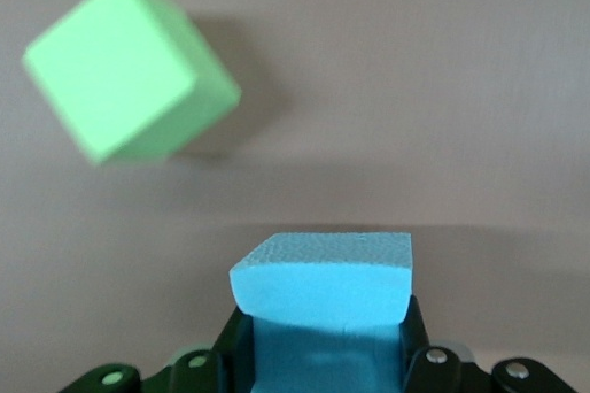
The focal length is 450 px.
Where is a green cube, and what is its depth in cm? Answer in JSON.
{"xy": [131, 69], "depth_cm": 18.9}
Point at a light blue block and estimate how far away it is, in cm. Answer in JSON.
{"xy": [321, 294], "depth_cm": 13.2}
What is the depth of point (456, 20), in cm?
23.0
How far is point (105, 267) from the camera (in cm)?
26.1
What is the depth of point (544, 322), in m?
0.234
